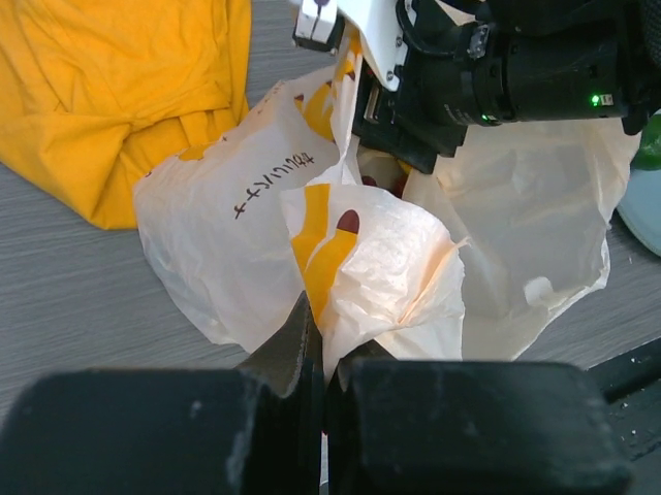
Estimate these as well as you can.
(1) Does point (406, 114) appear deeper in the image than point (469, 225)? Return a boolean.
Solution: False
(2) the depth at point (509, 201) (millimetres)?
Solution: Roughly 289 millimeters
(3) closer one? point (641, 251) / point (231, 363)
Solution: Point (231, 363)
(4) Looking at this photo, would you say point (380, 355) is nearer to the camera than point (4, 320)? Return a boolean.
Solution: True
(5) how far is it point (509, 201) to point (406, 114)
In millimetres, please.
Solution: Roughly 107 millimeters
